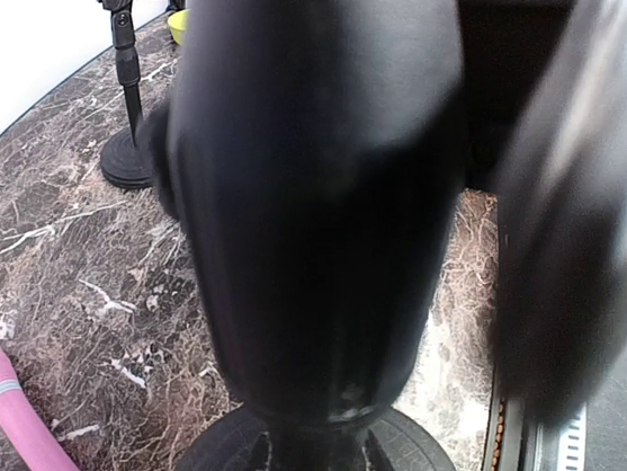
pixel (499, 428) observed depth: 301 mm.
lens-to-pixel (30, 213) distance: 363 mm.
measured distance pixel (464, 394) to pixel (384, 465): 295 mm.
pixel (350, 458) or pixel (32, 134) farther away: Pixel (32, 134).
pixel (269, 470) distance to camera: 71 mm.
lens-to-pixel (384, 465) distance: 70 mm.
